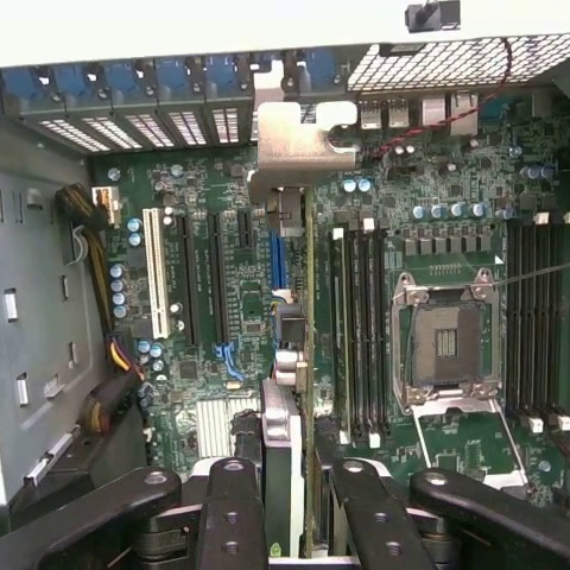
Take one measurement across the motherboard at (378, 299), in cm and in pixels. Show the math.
True size ≈ 31.8 cm
Edge pixels: (113, 297), (569, 302)
Size in pixels = √((569 − 113)² + (302 − 297)²) = 456 px
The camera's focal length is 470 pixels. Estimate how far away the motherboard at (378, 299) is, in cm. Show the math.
Depth = focal length × true size ÷ size in pixels = 470 × 31.8 ÷ 456 = 32.8 cm
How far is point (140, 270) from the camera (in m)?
0.32
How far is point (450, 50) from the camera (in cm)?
21.6
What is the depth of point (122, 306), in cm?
31.5
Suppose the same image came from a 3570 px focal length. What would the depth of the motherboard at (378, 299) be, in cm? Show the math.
Depth = focal length × true size ÷ size in pixels = 3570 × 31.8 ÷ 456 = 249.0 cm
